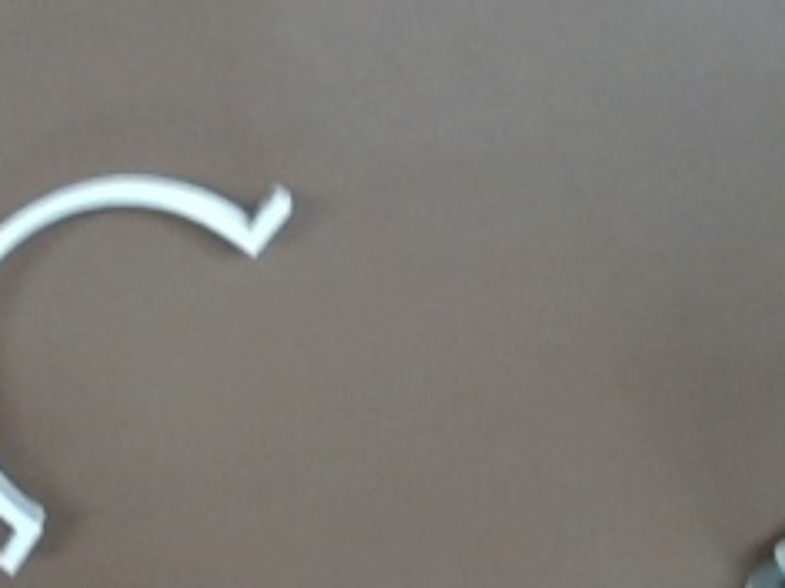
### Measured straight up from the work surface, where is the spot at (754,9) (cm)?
0.0

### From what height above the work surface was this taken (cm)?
54.5

